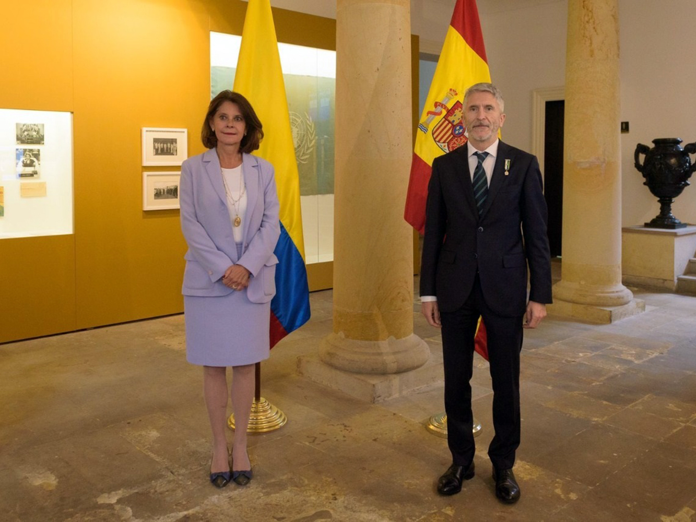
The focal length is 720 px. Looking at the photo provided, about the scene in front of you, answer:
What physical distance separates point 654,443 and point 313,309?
428cm

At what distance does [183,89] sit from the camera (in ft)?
23.1

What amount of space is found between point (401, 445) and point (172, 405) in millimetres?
1511

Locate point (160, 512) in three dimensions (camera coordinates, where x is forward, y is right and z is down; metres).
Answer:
(3.02, -0.79, 1.05)

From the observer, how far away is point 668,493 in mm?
3182

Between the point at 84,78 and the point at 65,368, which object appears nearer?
the point at 65,368

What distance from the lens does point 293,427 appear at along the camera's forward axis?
13.2 ft

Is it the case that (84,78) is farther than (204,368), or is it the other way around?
(84,78)

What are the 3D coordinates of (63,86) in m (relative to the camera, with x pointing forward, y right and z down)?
(6.23, -2.45, -1.50)

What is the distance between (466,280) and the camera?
3.00 metres

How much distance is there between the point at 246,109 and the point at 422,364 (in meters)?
2.25

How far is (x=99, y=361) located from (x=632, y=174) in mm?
7603

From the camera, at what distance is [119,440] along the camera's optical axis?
152 inches

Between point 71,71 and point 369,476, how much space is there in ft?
15.3

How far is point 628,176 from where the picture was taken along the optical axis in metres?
9.99

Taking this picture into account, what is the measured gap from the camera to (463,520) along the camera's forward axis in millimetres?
2939

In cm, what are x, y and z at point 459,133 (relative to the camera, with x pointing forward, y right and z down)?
(409, 64, -73)

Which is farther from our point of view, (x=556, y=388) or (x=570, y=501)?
(x=556, y=388)

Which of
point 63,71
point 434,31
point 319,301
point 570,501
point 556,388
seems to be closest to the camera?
point 570,501

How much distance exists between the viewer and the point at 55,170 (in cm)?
633

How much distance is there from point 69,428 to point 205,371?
1.27 metres

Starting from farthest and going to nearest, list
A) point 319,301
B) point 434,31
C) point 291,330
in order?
point 434,31, point 319,301, point 291,330

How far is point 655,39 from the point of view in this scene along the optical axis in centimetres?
959
